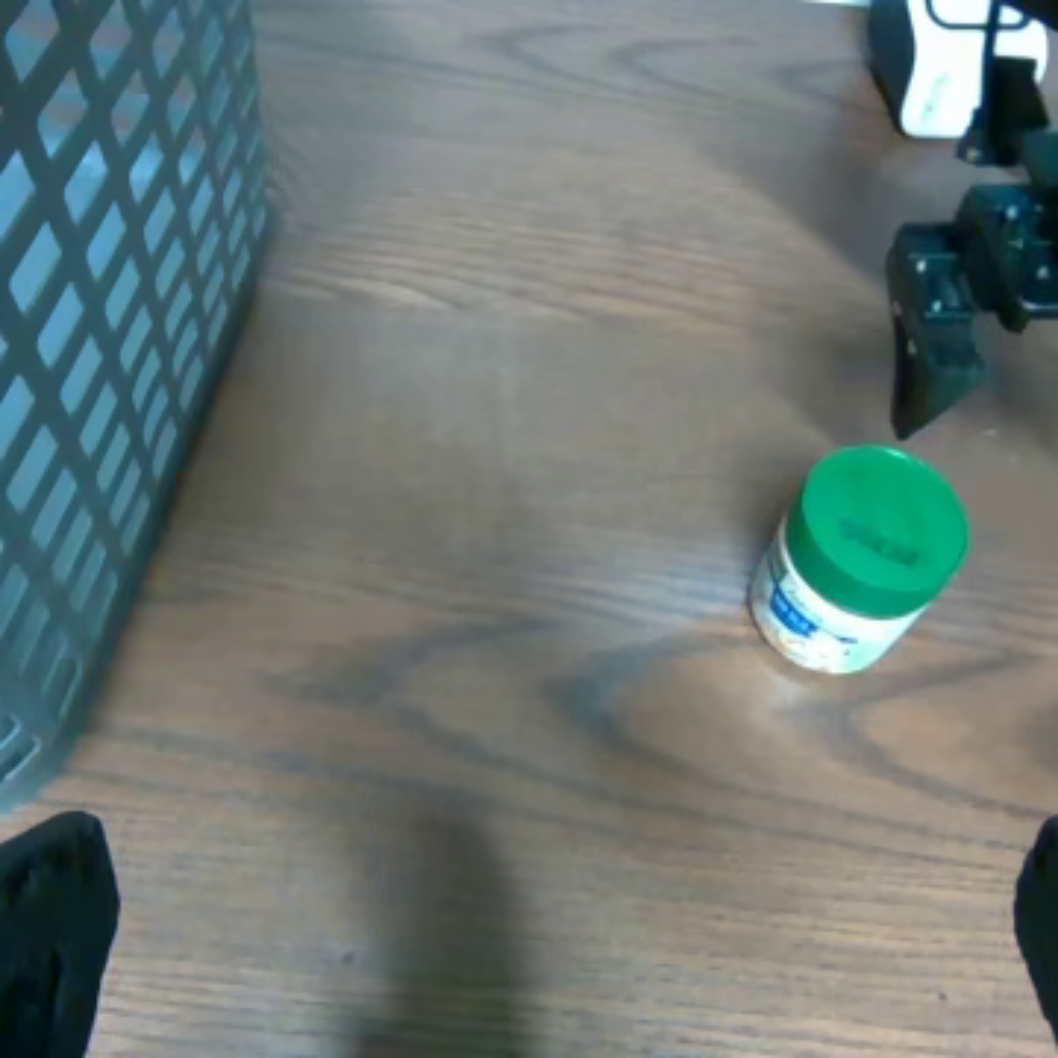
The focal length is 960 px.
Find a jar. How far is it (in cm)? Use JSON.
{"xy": [862, 559], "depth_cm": 34.6}
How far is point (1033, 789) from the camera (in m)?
0.406
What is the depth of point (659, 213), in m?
0.565
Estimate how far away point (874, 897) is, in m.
0.377
